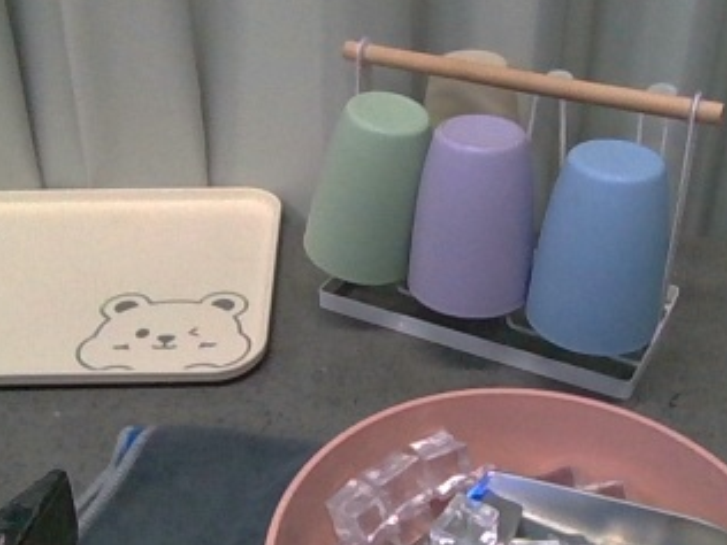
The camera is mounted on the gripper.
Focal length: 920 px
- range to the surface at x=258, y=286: 69.4 cm.
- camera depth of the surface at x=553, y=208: 53.1 cm.
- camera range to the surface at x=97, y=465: 52.9 cm.
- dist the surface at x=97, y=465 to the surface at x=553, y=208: 30.3 cm.
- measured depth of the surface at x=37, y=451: 53.8 cm.
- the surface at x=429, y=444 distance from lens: 41.3 cm.
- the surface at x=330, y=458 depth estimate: 38.8 cm.
